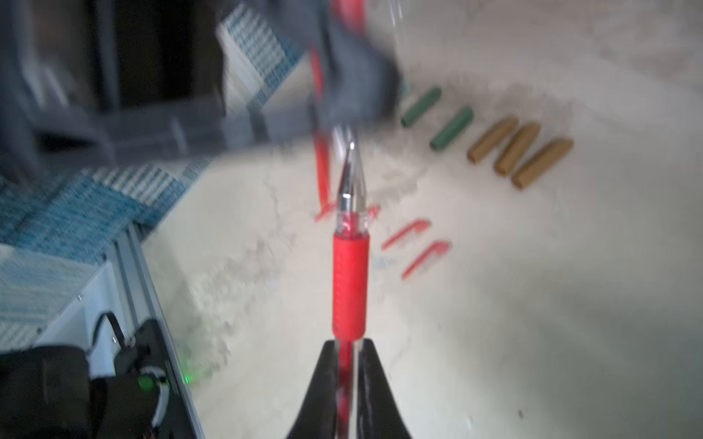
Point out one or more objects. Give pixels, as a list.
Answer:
- red-gripped clear pen barrel [350,281]

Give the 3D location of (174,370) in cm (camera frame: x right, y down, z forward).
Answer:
(-20.9, 17.5, 29.9)

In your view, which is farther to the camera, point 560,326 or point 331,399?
point 560,326

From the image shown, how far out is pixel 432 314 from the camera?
21.8 cm

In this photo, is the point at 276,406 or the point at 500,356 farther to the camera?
the point at 276,406

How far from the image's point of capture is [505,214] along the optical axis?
227 mm

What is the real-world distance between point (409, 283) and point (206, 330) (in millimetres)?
252

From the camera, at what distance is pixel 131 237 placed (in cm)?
44.9

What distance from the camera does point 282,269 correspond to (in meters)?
0.297

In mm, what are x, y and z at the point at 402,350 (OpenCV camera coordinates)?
(48, 109, 215)

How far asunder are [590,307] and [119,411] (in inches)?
16.90

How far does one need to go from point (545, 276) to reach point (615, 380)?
69 mm

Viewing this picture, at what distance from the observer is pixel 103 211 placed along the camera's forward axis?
43.6 centimetres

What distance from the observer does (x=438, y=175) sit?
0.878 ft

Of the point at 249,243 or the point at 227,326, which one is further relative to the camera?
the point at 249,243

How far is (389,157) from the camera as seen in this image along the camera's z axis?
0.987 feet

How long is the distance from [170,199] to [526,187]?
0.585m

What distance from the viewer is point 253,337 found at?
0.276 meters
